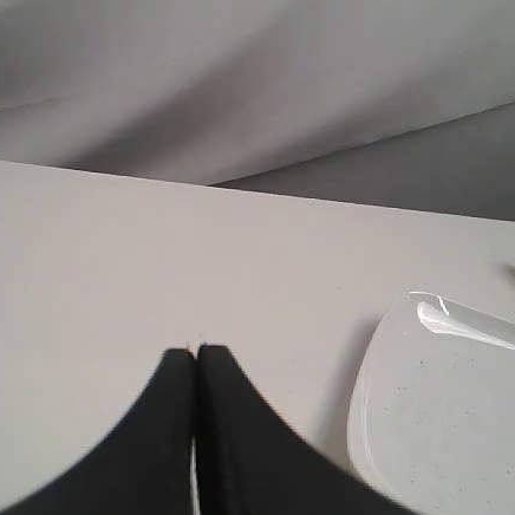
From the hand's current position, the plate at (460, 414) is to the right.
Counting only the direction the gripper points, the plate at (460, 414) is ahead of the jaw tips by two hundred fifteen millimetres.
